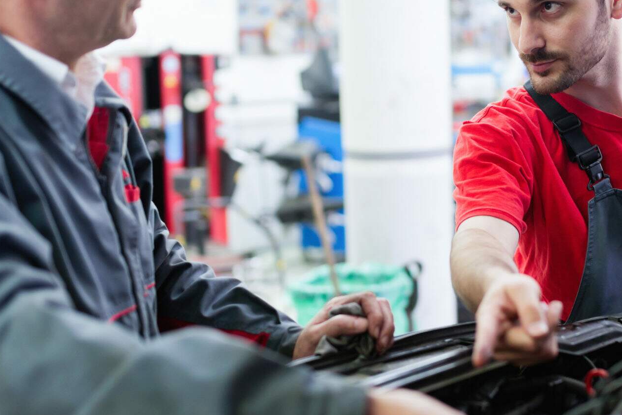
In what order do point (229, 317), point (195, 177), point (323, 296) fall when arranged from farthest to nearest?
point (195, 177)
point (323, 296)
point (229, 317)

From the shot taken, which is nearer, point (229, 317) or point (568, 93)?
point (229, 317)

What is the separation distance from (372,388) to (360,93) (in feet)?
10.5

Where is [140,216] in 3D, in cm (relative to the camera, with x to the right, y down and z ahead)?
(-24, 1, 144)

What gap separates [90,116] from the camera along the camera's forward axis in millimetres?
1328

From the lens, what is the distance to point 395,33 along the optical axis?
4.17 m

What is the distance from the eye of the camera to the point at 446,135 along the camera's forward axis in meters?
4.39

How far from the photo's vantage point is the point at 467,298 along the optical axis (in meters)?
1.62

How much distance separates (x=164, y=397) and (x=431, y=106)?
3.54 m

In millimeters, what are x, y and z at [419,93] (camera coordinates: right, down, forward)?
(473, -496, 4260)

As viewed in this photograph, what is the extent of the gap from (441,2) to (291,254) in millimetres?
3457

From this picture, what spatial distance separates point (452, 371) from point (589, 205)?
0.70 m

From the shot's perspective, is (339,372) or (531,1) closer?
(339,372)

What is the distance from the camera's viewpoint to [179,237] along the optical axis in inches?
239

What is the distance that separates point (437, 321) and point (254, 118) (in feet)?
11.2

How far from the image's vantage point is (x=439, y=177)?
4364mm

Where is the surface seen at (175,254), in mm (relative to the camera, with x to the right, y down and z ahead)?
(-212, 73, 1587)

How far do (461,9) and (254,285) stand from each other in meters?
3.96

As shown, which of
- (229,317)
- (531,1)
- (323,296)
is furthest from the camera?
(323,296)

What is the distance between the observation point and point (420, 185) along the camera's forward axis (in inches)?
169

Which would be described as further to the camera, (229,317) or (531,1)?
(531,1)

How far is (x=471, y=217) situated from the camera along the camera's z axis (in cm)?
177

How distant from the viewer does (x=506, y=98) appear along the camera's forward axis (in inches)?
78.4
